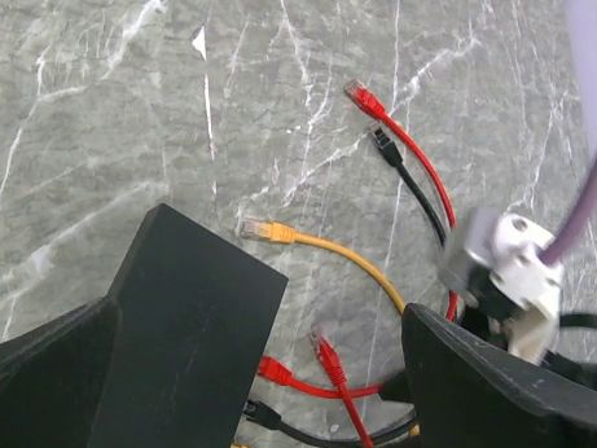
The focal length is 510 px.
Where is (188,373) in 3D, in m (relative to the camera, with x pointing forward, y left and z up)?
(0.283, 0.063, -0.086)

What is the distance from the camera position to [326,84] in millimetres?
434

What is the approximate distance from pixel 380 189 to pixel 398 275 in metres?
0.076

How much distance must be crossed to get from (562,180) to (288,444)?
51.2 cm

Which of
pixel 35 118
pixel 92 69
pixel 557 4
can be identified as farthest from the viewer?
pixel 557 4

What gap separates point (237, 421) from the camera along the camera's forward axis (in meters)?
0.296

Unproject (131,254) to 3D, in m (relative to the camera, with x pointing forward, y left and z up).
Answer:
(0.287, 0.096, -0.018)

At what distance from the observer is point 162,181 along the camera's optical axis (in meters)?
0.325

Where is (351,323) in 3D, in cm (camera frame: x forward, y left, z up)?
(39.8, -4.2, -7.8)

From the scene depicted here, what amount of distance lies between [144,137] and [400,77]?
275 millimetres

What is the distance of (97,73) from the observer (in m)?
0.314

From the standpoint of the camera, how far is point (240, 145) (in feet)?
1.205

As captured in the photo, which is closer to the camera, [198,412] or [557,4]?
[198,412]

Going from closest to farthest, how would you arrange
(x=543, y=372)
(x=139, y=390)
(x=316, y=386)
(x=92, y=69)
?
(x=543, y=372), (x=139, y=390), (x=92, y=69), (x=316, y=386)

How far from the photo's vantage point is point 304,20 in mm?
433

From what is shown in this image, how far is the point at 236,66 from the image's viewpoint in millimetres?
380

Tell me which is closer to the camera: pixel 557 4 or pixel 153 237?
pixel 153 237

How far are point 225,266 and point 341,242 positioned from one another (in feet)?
0.410

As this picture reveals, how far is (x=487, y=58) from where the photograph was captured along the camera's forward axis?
1.977 feet

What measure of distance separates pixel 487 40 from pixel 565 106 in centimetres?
17.7

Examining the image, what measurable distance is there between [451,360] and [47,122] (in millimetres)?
269

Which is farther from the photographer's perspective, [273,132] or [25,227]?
[273,132]

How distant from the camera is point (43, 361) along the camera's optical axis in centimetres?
10.0
